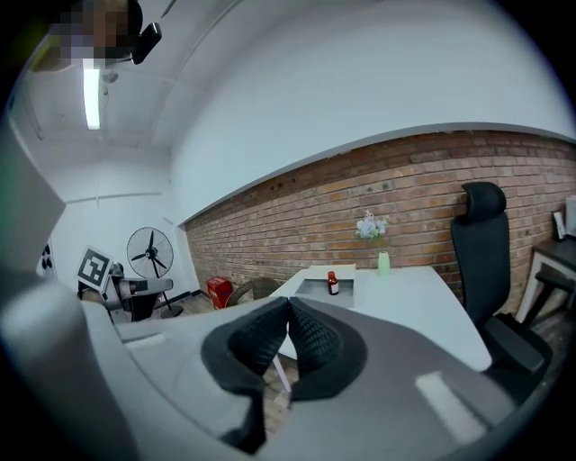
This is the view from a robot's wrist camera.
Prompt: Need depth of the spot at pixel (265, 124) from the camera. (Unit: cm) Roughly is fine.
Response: 77cm.

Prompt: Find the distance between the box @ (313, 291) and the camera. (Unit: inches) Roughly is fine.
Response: 24in.

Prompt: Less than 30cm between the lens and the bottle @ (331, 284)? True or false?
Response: False.

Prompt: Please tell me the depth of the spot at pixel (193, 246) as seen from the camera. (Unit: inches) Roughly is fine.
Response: 85in.

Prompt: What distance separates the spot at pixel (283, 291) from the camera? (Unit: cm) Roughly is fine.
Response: 69cm.

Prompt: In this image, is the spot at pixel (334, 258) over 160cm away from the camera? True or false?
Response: False.

